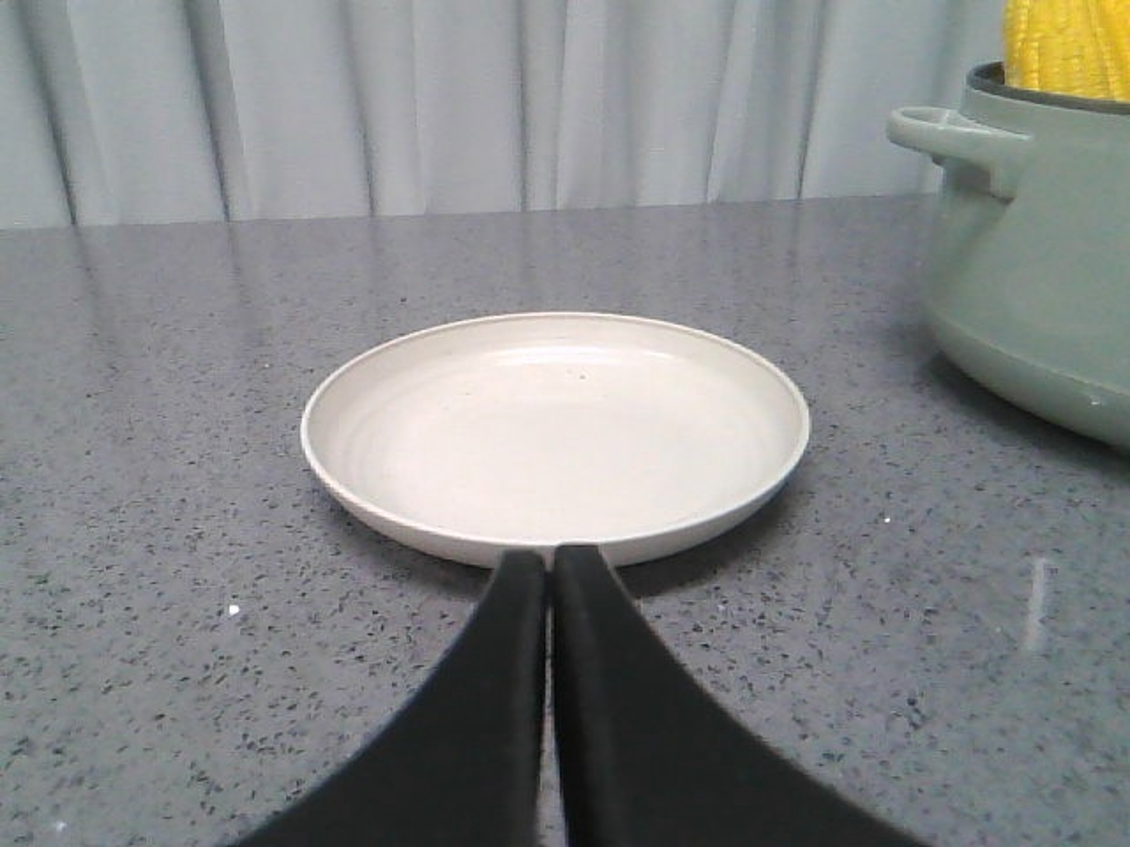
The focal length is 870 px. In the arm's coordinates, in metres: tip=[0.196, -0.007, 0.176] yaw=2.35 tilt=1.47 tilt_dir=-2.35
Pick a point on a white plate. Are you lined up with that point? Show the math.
White plate: pixel (632, 436)
Going straight down, the gripper lands: below the image
Gap right in the image ≈ 0.036 m
Gap up in the image ≈ 0.220 m
Image right, in the arm's axes = (cos(yaw), sin(yaw)) = (cos(2.35), sin(2.35)) = (-0.703, 0.711)
Image up, in the arm's axes = (-sin(yaw), cos(yaw)) = (-0.711, -0.703)
Move = gap right · image right + gap up · image up = 0.036 · (-0.703, 0.711) + 0.220 · (-0.711, -0.703) = (-0.182, -0.129) m
Target = tip + move = (0.196, -0.007) + (-0.182, -0.129) = (0.014, -0.136) m
Length of the move = √((-0.182)² + (-0.129)²) = 0.223 m
Lined up (within 0.02 m)? 0.223 ≥ 0.02, so no
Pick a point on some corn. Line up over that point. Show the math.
Corn: pixel (1065, 44)
Going straight down, the gripper lands: below the image
Gap right in the image ≈ 0.227 m
Gap up in the image ≈ 0.301 m
Image right, in the arm's axes = (cos(yaw), sin(yaw)) = (cos(2.35), sin(2.35)) = (-0.703, 0.711)
Image up, in the arm's axes = (-sin(yaw), cos(yaw)) = (-0.711, -0.703)
Move = gap right · image right + gap up · image up = 0.227 · (-0.703, 0.711) + 0.301 · (-0.711, -0.703) = (-0.374, -0.050) m
Target = tip + move = (0.196, -0.007) + (-0.374, -0.050) = (-0.178, -0.057) m
Length of the move = √((-0.374)² + (-0.050)²) = 0.377 m
Lined up to begin with (within 0.02 m)? 0.377 ≥ 0.02, so no
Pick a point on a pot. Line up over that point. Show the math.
Pot: pixel (1030, 242)
Going straight down, the gripper lands: below the image
Gap right in the image ≈ 0.188 m
Gap up in the image ≈ 0.229 m
Image right, in the arm's axes = (cos(yaw), sin(yaw)) = (cos(2.35), sin(2.35)) = (-0.703, 0.711)
Image up, in the arm's axes = (-sin(yaw), cos(yaw)) = (-0.711, -0.703)
Move = gap right · image right + gap up · image up = 0.188 · (-0.703, 0.711) + 0.229 · (-0.711, -0.703) = (-0.295, -0.027) m
Target = tip + move = (0.196, -0.007) + (-0.295, -0.027) = (-0.099, -0.034) m
Length of the move = √((-0.295)² + (-0.027)²) = 0.296 m
Lined up to begin with (within 0.02 m)? 0.296 ≥ 0.02, so no
